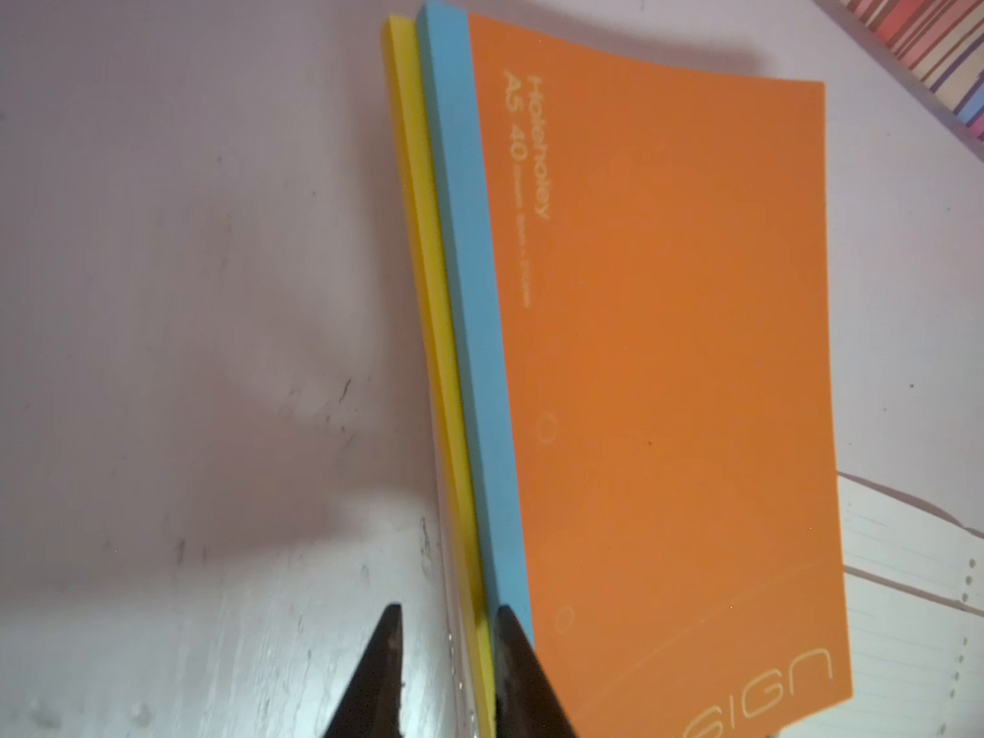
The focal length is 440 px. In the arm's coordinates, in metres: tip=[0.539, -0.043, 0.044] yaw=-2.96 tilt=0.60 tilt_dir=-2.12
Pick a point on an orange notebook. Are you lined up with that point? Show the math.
Orange notebook: pixel (631, 183)
Going straight down, the gripper lands at: (405, 579)
Gap right in the picture ≈ 0.054 m
Gap up in the picture ≈ 0.098 m
Picture right, in the arm's axes = (cos(yaw), sin(yaw)) = (cos(-2.96), sin(-2.96)) = (-0.984, -0.181)
Picture up, in the arm's axes = (-sin(yaw), cos(yaw)) = (0.181, -0.984)
Move = gap right × picture right + gap up × picture up = 0.054 × (-0.984, -0.181) + 0.098 × (0.181, -0.984) = (-0.035, -0.106) m
Goal = tip + move = (0.539, -0.043) + (-0.035, -0.106) = (0.504, -0.149) m
Length of the move = √((-0.035)² + (-0.106)²) = 0.112 m
Lined up (within 0.02 m)? 0.112 ≥ 0.02, so no
